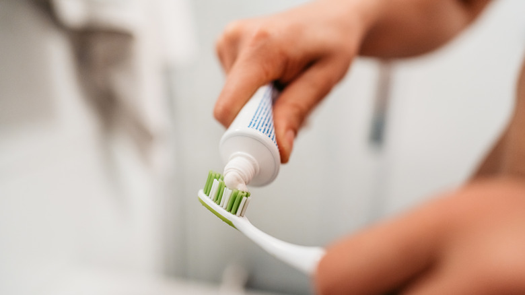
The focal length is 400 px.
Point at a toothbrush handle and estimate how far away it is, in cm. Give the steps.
Position in the image: (283, 248)
Edges: (235, 225), (317, 264)
Apparent size = sqrt((317 - 235)**2 + (264 - 225)**2) = 91 px
Physical size ~ 4.7 cm
Distance from the camera = focal length * physical size / apparent size = 400 * 4.7 / 91 = 20.7 cm
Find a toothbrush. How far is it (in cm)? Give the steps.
Position in the image: (237, 221)
Edges: (204, 186), (314, 271)
Apparent size = sqrt((314 - 204)**2 + (271 - 186)**2) = 139 px
Physical size ~ 7.4 cm
Distance from the camera = focal length * physical size / apparent size = 400 * 7.4 / 139 = 21.3 cm
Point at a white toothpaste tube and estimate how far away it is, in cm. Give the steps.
Position in the image: (251, 143)
Edges: (241, 190), (263, 86)
Apparent size = sqrt((263 - 241)**2 + (190 - 86)**2) = 106 px
Physical size ~ 5.9 cm
Distance from the camera = focal length * physical size / apparent size = 400 * 5.9 / 106 = 22.3 cm
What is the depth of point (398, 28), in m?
0.325
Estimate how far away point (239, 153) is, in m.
0.219
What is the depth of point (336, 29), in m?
0.280
